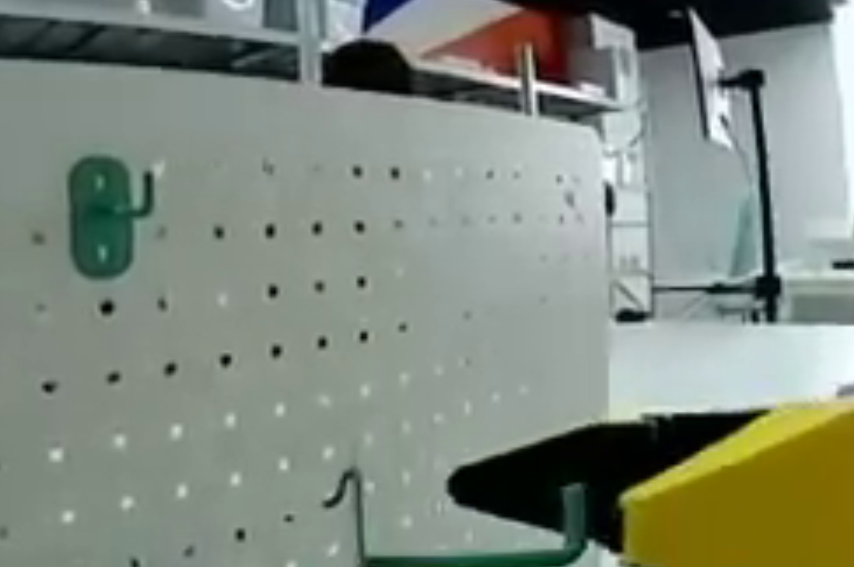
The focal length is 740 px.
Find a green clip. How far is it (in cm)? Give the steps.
Location: (106, 215)
Edges: (110, 155), (110, 278)
Apparent size = 278 - 155 = 123 px
True size: about 4.5 cm
Depth = focal length * true size / apparent size = 740 * 4.5 / 123 = 27.1 cm
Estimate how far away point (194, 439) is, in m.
0.289
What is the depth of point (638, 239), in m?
4.442
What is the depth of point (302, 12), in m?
2.711
